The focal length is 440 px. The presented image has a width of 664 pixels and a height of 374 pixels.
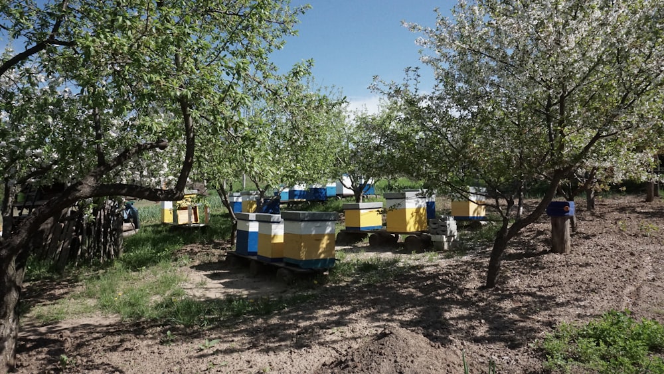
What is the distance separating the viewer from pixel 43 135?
5.81 meters

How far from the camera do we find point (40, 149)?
6332 millimetres

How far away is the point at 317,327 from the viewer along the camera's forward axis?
5.52m

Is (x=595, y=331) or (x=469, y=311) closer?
(x=595, y=331)

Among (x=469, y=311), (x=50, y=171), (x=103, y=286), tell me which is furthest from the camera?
(x=103, y=286)

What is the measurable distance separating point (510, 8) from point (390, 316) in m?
4.32

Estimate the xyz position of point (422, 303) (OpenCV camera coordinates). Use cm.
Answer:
(127, 163, 619)

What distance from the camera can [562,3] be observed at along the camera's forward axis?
5094 mm

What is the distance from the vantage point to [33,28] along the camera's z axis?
547 cm

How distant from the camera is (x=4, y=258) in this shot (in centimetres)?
477

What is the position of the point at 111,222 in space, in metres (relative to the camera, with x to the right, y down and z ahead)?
(-5.79, 0.94, 11.61)

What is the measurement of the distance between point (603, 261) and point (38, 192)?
14208 millimetres

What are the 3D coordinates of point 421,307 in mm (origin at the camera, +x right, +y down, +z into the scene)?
(1221, 1630, 5984)

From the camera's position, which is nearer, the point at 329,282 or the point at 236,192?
the point at 329,282

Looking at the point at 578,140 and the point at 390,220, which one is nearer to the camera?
the point at 578,140

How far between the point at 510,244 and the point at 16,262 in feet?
29.1

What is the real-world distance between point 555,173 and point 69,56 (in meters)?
6.22

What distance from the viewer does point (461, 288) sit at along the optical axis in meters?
6.77

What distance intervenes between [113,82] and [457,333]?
478cm

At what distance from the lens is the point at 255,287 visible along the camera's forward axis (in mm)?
8422

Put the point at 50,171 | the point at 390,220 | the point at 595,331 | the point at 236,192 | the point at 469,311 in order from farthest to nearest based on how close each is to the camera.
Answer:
the point at 236,192 → the point at 390,220 → the point at 50,171 → the point at 469,311 → the point at 595,331

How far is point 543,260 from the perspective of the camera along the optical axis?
7777mm

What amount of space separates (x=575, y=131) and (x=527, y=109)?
64 cm
